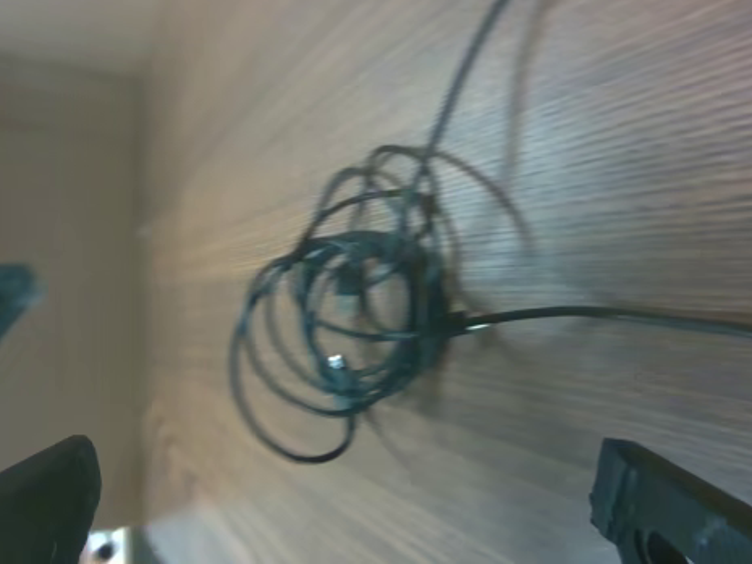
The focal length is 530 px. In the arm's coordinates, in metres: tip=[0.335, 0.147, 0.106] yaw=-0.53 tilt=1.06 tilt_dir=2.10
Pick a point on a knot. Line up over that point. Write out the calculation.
Knot: pixel (351, 312)
Spot straight below the gripper: (678, 392)
Offset right in the picture ≈ -0.186 m
Offset up in the picture ≈ 0.014 m
Picture right, in the arm's axes = (cos(yaw), sin(yaw)) = (cos(-0.53), sin(-0.53)) = (0.863, -0.506)
Picture up, in the arm's axes = (-sin(yaw), cos(yaw)) = (0.506, 0.863)
Move = offset right · picture right + offset up · picture up = -0.186 · (0.863, -0.506) + 0.014 · (0.506, 0.863) = (-0.153, 0.106) m
Target = tip + move = (0.335, 0.147) + (-0.153, 0.106) = (0.182, 0.253) m
Distance to move = √((-0.153)² + 0.106²) = 0.186 m
Lined up before the move (within 0.02 m)? 0.186 ≥ 0.02, so no
